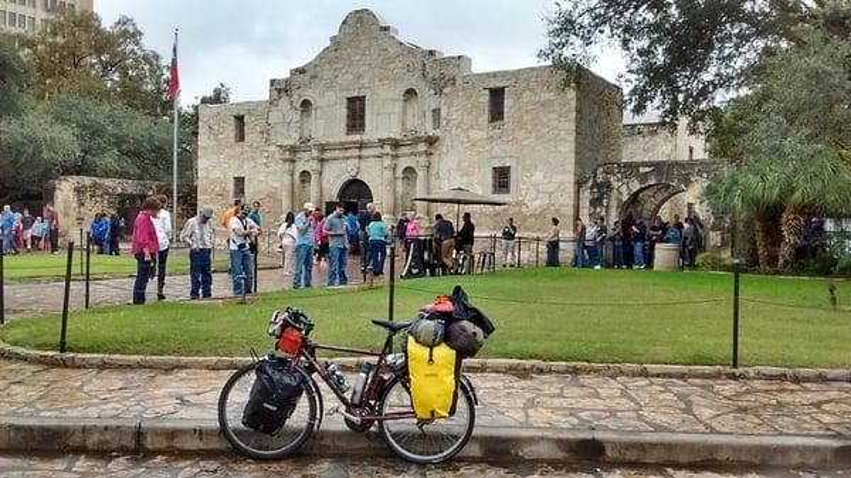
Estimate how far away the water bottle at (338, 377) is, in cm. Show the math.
Opposite edges: (325, 362), (348, 391)
Physical span ≈ 24.4 cm
Span in the image = √((348 - 325)² + (391 - 362)²) = 37 px
Focal length ≈ 820 px
Distance from the camera = focal length × physical span / span in the image = 820 × 24.4 / 37 = 540.8 cm
